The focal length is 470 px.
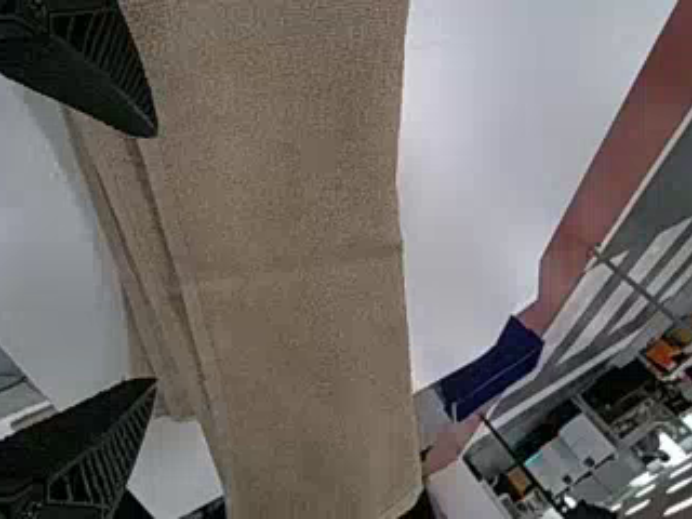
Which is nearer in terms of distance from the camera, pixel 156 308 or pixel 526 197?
pixel 156 308

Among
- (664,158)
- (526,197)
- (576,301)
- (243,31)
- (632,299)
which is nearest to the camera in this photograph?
(243,31)

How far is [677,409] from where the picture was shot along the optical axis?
8.446m

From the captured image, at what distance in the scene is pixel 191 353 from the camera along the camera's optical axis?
0.377m

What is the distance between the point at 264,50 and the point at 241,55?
0.044ft

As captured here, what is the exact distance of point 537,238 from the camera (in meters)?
0.627

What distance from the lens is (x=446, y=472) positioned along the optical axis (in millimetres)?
6213

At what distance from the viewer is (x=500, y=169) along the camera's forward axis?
18.59 inches

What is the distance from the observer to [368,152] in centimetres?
33.4

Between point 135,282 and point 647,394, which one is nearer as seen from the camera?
point 135,282

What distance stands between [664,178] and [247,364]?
365.5 centimetres

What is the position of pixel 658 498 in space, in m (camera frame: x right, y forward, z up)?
(5.655, 8.435, -4.332)

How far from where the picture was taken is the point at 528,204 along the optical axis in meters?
0.551

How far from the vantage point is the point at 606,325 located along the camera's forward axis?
5462 mm

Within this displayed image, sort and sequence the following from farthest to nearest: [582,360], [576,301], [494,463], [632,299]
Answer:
[494,463], [582,360], [632,299], [576,301]

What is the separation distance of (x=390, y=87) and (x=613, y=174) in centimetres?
293.6

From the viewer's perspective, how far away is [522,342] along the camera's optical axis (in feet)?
7.380

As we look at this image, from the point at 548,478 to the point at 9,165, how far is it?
9.861m

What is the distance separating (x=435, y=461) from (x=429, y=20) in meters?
6.221

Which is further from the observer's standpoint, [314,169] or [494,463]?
[494,463]

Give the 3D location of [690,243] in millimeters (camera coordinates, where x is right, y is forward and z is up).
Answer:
(3563, 4809, 168)

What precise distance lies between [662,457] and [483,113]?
35.185ft

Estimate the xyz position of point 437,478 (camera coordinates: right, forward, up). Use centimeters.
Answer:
(120.0, 612.0, -287.5)
